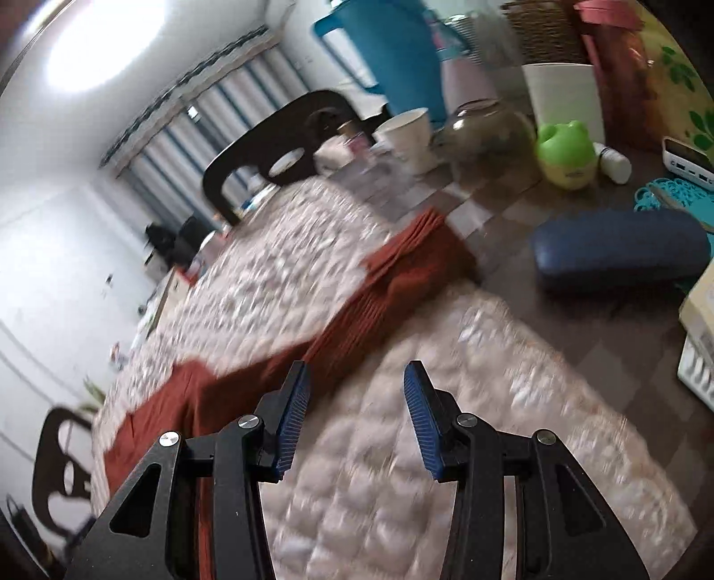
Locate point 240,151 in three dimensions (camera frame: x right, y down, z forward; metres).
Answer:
(-0.253, -0.327, 0.503)

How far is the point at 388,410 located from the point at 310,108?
2.002 ft

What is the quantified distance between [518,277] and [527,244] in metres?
0.036

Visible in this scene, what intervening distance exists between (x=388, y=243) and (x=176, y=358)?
37.5 centimetres

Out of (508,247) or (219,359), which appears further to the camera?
(219,359)

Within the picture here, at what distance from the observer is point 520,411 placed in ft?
0.357

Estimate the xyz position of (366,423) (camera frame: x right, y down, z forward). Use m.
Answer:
(0.007, 0.074, 0.153)

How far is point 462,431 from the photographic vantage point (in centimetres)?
7.1

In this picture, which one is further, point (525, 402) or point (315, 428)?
point (315, 428)

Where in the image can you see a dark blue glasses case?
(620, 249)

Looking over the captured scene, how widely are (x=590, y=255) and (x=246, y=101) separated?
14.247ft

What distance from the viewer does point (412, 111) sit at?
293 millimetres

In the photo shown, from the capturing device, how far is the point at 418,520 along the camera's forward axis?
0.101 m

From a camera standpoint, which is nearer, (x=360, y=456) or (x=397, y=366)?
(x=360, y=456)

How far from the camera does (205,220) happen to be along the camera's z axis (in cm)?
363.7

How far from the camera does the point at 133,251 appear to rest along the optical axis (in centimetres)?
254.8

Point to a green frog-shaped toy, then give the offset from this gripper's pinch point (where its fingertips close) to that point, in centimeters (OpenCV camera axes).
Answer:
[567, 151], offset (17.6, -16.0, 2.3)

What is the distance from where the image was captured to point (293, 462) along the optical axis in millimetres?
159

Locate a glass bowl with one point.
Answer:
(486, 130)

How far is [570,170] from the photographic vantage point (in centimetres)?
15.9
